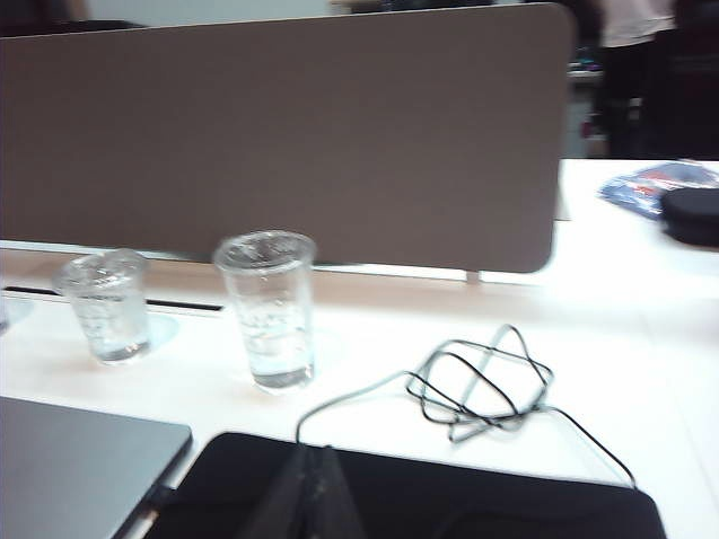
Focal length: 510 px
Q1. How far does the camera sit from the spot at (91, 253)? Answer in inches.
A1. approximately 35.5 in

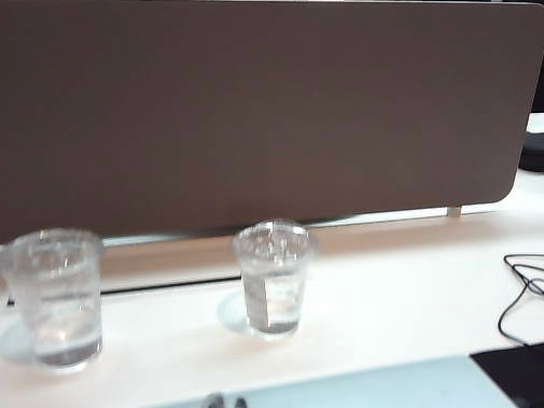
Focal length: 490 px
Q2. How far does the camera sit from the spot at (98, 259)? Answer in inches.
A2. approximately 18.7 in

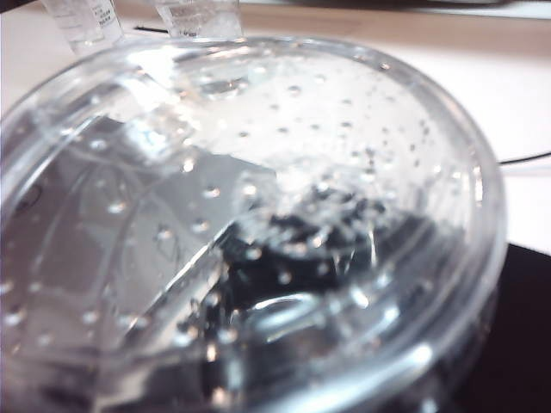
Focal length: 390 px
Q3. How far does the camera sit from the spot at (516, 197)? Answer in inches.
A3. approximately 9.7 in

